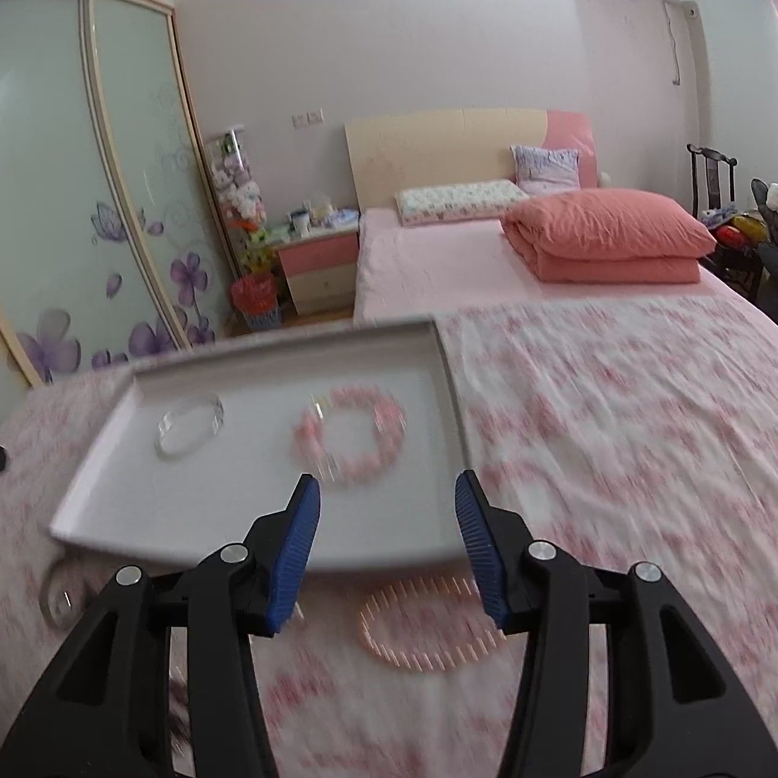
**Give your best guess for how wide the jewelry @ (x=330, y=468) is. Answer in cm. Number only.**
7.9

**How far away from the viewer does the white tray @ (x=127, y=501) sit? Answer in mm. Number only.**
236

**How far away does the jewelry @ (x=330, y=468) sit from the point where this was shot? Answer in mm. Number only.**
238

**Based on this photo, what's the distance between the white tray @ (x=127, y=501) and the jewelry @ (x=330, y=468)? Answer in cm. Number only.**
17.9

